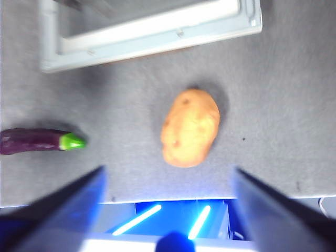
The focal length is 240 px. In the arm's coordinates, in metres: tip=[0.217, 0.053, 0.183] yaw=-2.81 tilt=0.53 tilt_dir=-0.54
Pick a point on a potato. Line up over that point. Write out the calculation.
Potato: at (190, 127)
Where the gripper would land: (220, 150)
Error right in the picture ~ -0.023 m
Error up in the picture ~ 0.027 m
Picture right, in the arm's axes = (cos(yaw), sin(yaw)) = (cos(-2.81), sin(-2.81)) = (-0.946, -0.326)
Picture up, in the arm's axes = (-sin(yaw), cos(yaw)) = (0.326, -0.946)
Move = error right * picture right + error up * picture up = -0.023 * (-0.946, -0.326) + 0.027 * (0.326, -0.946) = (0.031, -0.018) m
New position = tip + move = (0.217, 0.053) + (0.031, -0.018) = (0.248, 0.035) m
Distance to move = sqrt(0.031**2 + (-0.018)**2) = 0.036 m
Lined up before moving (within 0.02 m)? 0.036 >= 0.02, so no
